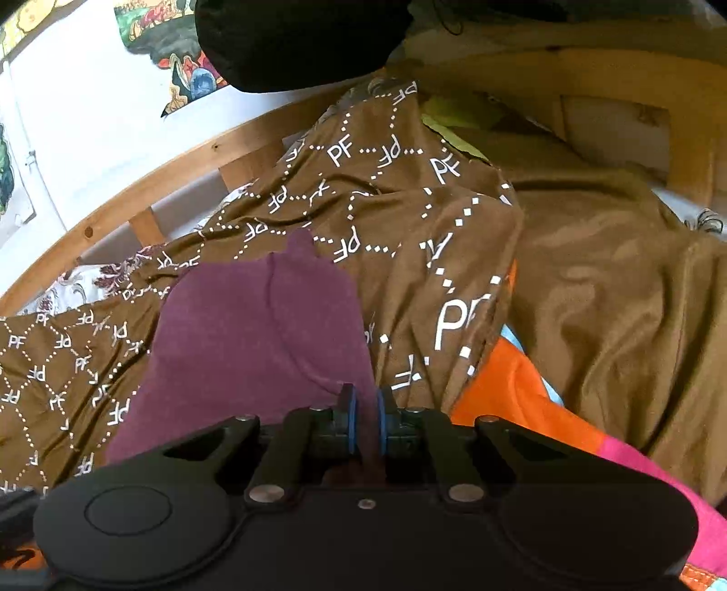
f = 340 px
How far from the camera would you say the surface at 375,294 is?
[A] 50 centimetres
[B] 24 centimetres
[C] 35 centimetres
[D] 17 centimetres
[B] 24 centimetres
What's the depth of the surface at 615,212 in this frame?
[A] 20 centimetres
[B] 31 centimetres
[A] 20 centimetres
Determine whether the surface at 498,203 is positioned at a distance of less than 10 centimetres from the camera.
[A] No
[B] Yes
[A] No
What's the camera depth reading for the surface at 249,135?
[A] 81 centimetres
[B] 48 centimetres
[B] 48 centimetres
